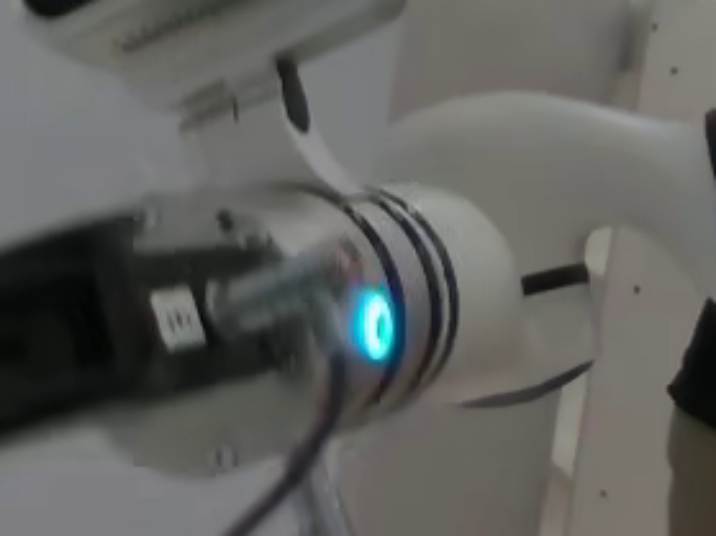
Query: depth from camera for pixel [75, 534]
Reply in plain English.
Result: From the viewpoint of this photo, pixel [75, 534] is 730mm away.
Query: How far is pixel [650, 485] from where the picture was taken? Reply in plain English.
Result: Pixel [650, 485] sits 1842mm from the camera.
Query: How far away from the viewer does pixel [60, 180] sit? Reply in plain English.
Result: Pixel [60, 180] sits 702mm from the camera.
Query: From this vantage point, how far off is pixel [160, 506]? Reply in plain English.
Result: Pixel [160, 506] sits 732mm from the camera.
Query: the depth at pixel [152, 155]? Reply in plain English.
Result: Pixel [152, 155] appears at a camera distance of 705mm.
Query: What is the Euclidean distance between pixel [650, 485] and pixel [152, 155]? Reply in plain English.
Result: The distance separating pixel [650, 485] and pixel [152, 155] is roughly 1250mm.
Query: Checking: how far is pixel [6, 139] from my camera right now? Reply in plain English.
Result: From the viewpoint of this photo, pixel [6, 139] is 696mm away.
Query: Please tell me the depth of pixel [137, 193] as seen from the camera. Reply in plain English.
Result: Pixel [137, 193] appears at a camera distance of 709mm.
